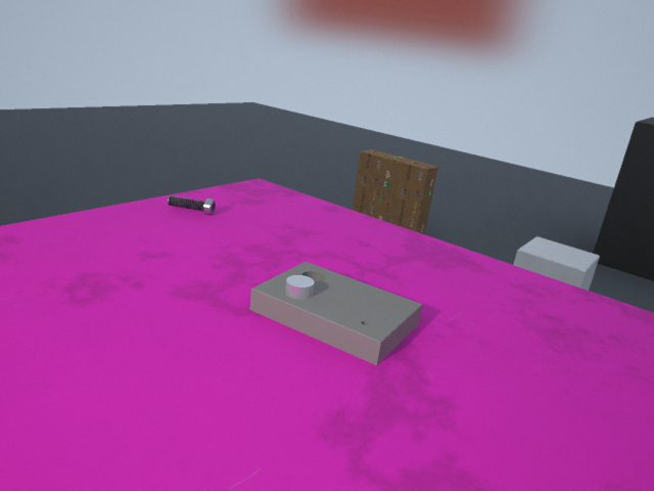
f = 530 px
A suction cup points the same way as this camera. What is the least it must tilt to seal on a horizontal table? 69 deg.
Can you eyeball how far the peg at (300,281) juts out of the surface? 0.009 m.
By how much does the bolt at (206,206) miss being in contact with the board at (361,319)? 0.150 m.
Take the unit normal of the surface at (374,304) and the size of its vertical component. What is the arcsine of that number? 90 deg.
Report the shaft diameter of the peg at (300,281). 0.018 m.
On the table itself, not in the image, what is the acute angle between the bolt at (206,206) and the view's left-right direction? 8 deg.
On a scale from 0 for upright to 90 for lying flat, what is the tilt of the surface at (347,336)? 1 deg.
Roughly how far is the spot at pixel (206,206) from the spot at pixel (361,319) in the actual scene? 0.239 m.
